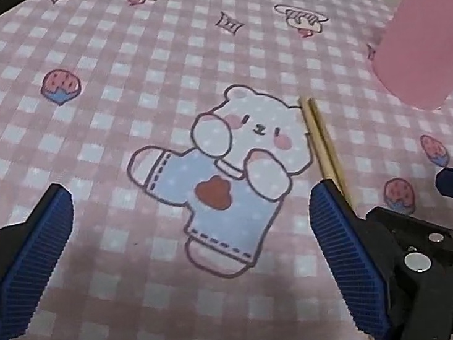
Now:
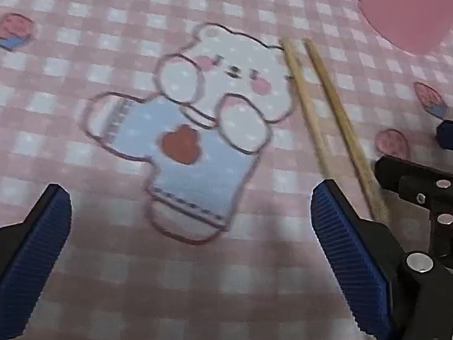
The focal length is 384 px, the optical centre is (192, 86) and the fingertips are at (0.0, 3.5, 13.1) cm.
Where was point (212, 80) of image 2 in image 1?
[241, 137]
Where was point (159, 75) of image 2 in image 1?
[193, 132]
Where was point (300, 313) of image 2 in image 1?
[315, 337]
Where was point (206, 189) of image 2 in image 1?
[236, 231]
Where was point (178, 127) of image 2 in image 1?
[211, 178]
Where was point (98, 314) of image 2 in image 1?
[142, 335]
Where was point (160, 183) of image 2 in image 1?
[196, 225]
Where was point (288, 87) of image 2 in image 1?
[307, 142]
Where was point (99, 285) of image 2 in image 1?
[143, 311]
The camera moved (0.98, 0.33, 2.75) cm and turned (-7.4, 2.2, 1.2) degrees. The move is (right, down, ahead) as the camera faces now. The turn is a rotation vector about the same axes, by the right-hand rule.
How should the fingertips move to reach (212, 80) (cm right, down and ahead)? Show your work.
Match in image 1: (241, 137)
Lens distortion: small
With the camera's turn undone = (241, 137) rotated by (7.4, -2.2, -1.2) degrees = (226, 86)
Shift in x = 226 - 212 = 14 px
Pixels from centre = 226 - 192 = 34 px
Depth = (focal length × move right - pixels from centre × move ahead) / shift = (384 × 0.98 - 34 × 2.75) / 14 = (376.32 - 93.5) / 14 = 282.82 / 14 = 20.2 cm
Right of the camera = (x - centre x) × depth / focal length = (212 - 192) × 20.2 / 384 = 1.1 cm
Down from the camera = (y - centre y) × depth / focal length = (80 - 86) × 20.2 / 384 = -0.3 cm
Offset = (right, down, depth) - fingertips = (1.1, -0.3, 20.2) - (0.0, 3.5, 13.1) = (1.1, -3.8, 7.1) cm
Would closing now pinch that exact spot? no
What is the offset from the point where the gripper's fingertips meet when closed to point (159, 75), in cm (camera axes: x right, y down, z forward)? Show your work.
Match in image 1: (193, 132)
Lens distortion: small
With the camera's turn undone = (193, 132) rotated by (7.4, -2.2, -1.2) degrees = (179, 82)
Shift in x = 179 - 159 = 20 px
Pixels from centre = 179 - 192 = -13 px
Depth = (focal length × move right - pixels from centre × move ahead) / shift = (384 × 0.98 - (-13) × 2.75) / 20 = (376.32 - (-35.75)) / 20 = 412.07 / 20 = 20.6 cm
Right of the camera = (x - centre x) × depth / focal length = (159 - 192) × 20.6 / 384 = -1.8 cm
Down from the camera = (y - centre y) × depth / focal length = (75 - 86) × 20.6 / 384 = -0.6 cm
Offset = (right, down, depth) - fingertips = (-1.8, -0.6, 20.6) - (0.0, 3.5, 13.1) = (-1.8, -4.1, 7.5) cm
Would closing now pinch that exact spot? no
